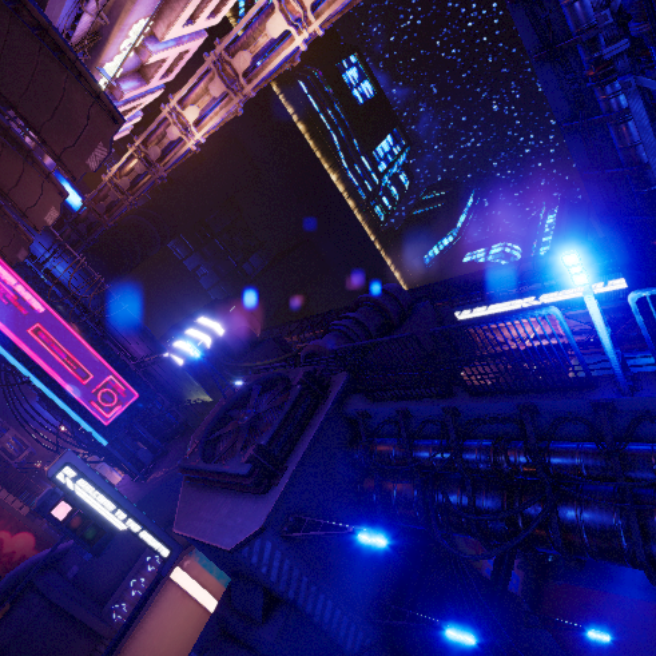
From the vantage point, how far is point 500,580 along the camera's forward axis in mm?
12922

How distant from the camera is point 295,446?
1317 centimetres

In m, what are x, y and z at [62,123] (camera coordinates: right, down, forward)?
(-7.59, -5.84, 11.62)

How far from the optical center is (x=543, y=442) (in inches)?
407

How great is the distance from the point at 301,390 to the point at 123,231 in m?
63.3

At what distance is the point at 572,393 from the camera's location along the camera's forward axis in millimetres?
9500

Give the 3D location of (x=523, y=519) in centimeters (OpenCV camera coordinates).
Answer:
(460, 447, 1060)

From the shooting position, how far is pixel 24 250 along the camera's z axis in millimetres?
18339

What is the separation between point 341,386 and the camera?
14.3 m

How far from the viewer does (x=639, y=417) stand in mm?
8921

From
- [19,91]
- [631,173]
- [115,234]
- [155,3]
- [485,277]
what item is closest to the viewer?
[631,173]

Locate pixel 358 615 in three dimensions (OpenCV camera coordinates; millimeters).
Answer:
(883, 8363, 13336)

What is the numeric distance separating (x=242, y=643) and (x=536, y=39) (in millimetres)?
18047

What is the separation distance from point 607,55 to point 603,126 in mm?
5392

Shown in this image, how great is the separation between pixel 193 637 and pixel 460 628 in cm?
2647

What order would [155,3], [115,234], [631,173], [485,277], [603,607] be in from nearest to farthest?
1. [631,173]
2. [155,3]
3. [603,607]
4. [485,277]
5. [115,234]

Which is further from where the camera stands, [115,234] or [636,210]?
[115,234]

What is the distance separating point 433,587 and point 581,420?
10.9 meters

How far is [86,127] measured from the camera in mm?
11301

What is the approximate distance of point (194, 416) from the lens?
31.3m

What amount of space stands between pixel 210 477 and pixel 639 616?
76.8 ft

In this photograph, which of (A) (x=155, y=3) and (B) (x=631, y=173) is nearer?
(B) (x=631, y=173)

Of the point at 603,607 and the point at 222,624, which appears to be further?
the point at 603,607
